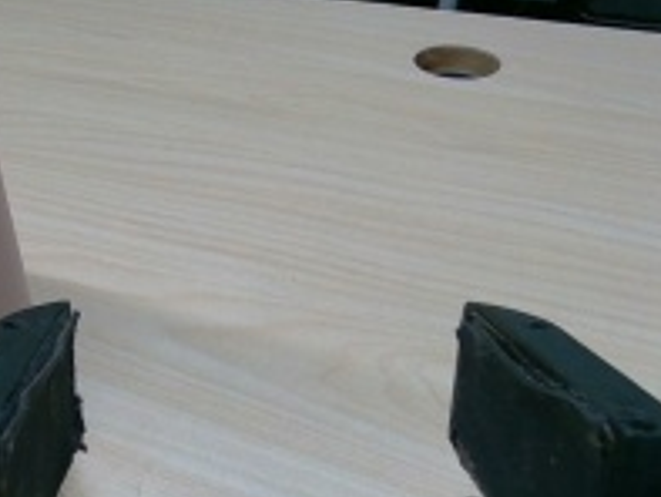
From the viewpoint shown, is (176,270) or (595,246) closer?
(176,270)

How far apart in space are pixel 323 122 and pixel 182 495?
23.7cm

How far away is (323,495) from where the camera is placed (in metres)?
0.210

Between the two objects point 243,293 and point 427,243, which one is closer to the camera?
point 243,293

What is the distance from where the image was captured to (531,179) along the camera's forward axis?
1.174 ft

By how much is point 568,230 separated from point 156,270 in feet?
0.566

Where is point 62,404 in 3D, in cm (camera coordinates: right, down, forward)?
(-3.4, 2.0, 8.7)

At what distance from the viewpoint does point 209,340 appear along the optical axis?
258mm

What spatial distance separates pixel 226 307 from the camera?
0.273m

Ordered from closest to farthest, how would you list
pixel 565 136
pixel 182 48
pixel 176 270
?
1. pixel 176 270
2. pixel 565 136
3. pixel 182 48

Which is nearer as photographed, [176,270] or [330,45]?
[176,270]

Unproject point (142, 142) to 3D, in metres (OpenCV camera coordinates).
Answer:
(-0.097, -0.054, 0.370)

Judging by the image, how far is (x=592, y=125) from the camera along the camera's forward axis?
0.403 m

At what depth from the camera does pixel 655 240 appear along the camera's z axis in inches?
12.76

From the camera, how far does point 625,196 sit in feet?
1.147

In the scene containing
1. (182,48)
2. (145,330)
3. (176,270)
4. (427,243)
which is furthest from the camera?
(182,48)

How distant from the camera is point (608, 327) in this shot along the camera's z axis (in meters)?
0.279

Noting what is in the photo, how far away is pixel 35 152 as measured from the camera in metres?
0.357

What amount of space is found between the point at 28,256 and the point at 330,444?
0.152m

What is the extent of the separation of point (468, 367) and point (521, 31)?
440mm

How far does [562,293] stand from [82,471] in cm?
18.8

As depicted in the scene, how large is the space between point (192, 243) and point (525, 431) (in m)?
0.232

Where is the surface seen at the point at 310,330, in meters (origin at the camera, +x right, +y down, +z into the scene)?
(-0.008, 0.030, 0.266)
